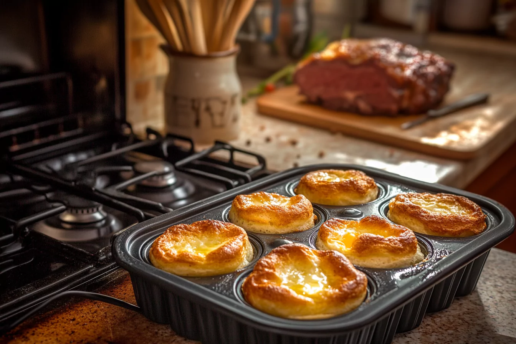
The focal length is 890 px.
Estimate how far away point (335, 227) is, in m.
0.893
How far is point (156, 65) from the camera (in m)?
1.396
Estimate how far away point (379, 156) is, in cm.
130.6
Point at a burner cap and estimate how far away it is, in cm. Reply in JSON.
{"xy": [82, 211], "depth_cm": 101.1}
